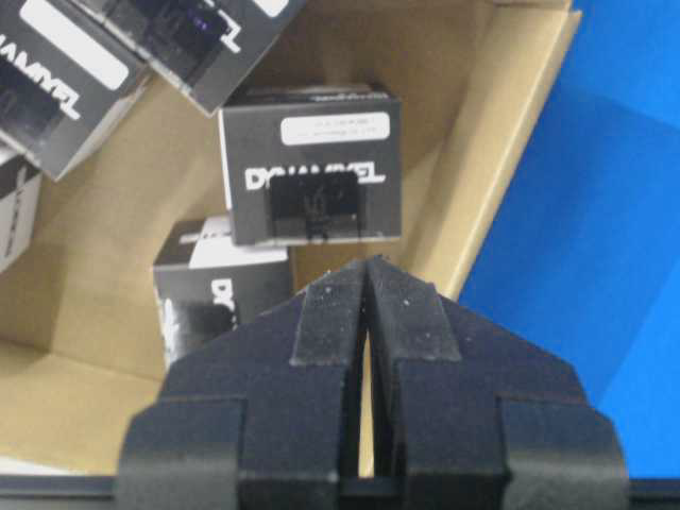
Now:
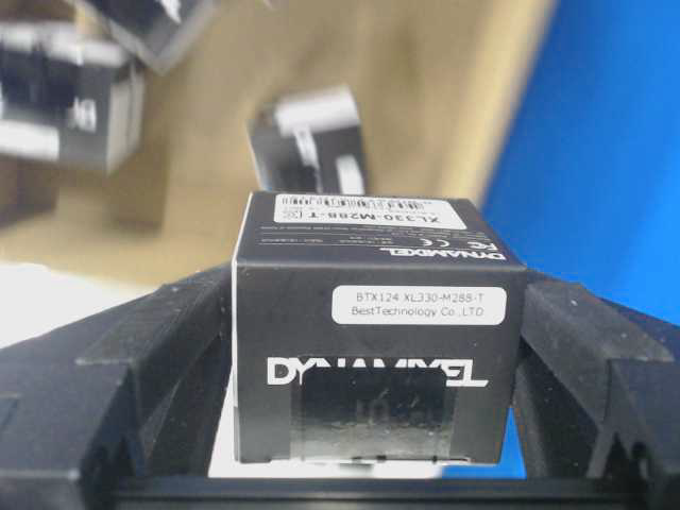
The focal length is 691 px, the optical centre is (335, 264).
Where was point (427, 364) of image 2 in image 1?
moved
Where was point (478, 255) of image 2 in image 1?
moved
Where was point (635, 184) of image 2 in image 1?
[603, 347]
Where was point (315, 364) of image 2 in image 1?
moved
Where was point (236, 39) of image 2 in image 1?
[158, 144]
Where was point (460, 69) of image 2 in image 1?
[421, 206]
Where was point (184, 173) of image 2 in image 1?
[82, 288]
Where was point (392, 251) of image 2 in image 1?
moved
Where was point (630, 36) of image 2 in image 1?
[616, 191]
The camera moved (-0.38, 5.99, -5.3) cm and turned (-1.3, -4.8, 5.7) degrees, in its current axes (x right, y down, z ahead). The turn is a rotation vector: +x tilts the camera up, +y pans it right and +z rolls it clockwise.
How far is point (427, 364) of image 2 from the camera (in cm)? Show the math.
In image 1: it moved, so can't triangulate
Depth by eye ≈ 12.9 cm
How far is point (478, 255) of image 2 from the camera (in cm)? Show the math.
In image 1: it moved, so can't triangulate
Depth by eye ≈ 13.0 cm
